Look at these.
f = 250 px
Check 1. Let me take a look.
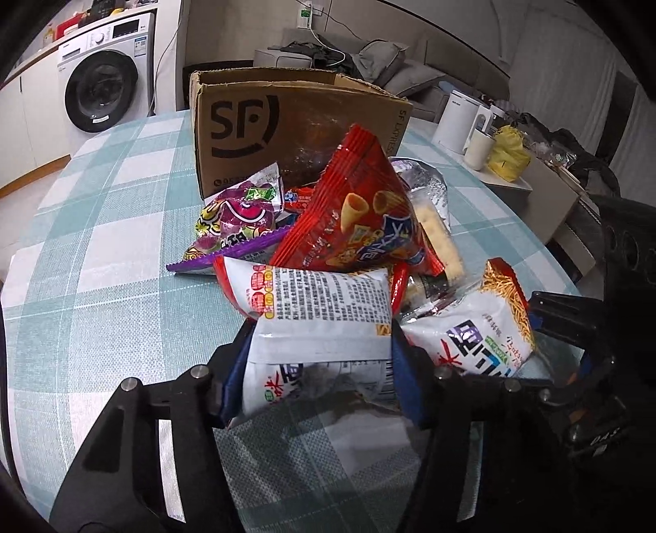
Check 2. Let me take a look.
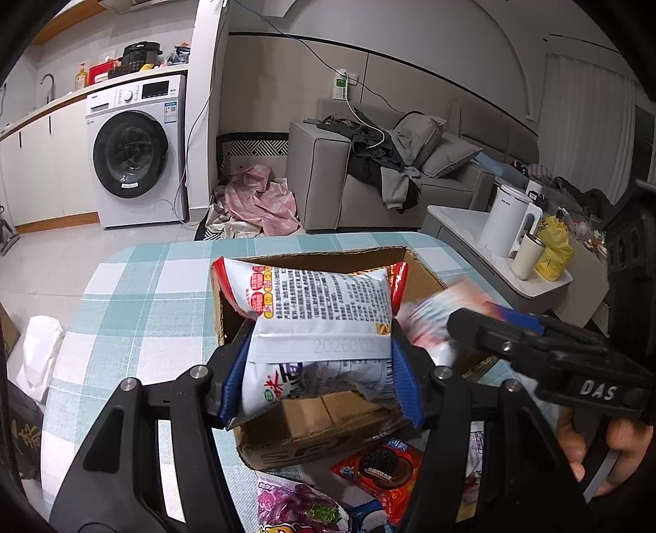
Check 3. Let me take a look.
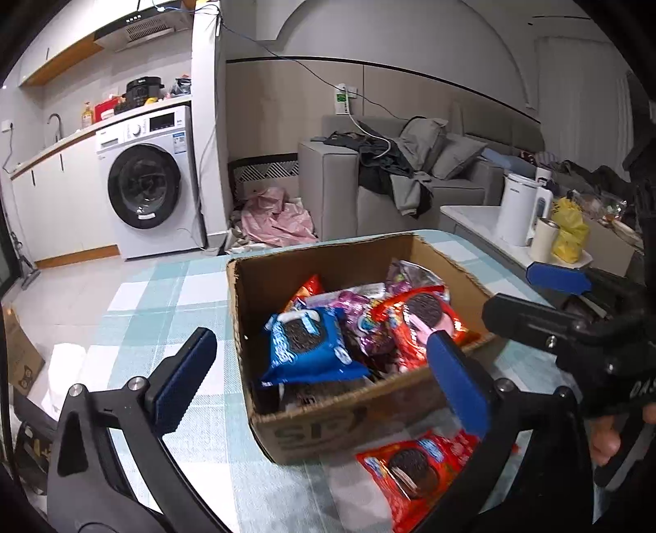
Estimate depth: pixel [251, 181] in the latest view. 218.4 cm
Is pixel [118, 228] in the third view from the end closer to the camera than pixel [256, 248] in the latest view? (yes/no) yes
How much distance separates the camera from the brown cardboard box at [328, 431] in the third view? 14.2 cm
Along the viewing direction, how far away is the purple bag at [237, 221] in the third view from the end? 16.8 cm
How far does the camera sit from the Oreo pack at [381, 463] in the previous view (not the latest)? 16.8 cm
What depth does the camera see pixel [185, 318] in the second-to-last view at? 31.9 cm
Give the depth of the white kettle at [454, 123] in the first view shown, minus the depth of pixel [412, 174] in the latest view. -71.8 cm
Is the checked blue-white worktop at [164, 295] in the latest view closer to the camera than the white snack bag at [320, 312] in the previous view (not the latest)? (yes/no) no
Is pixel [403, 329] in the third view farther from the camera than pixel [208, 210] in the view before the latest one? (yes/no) no
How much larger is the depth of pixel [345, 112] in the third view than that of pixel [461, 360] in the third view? 206.6 cm
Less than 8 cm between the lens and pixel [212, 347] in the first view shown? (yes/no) no
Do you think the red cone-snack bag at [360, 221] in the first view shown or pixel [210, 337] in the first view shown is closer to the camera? the red cone-snack bag at [360, 221] in the first view shown
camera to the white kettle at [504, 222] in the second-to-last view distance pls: 81.2 cm
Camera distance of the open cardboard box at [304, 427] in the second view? 21.2 cm
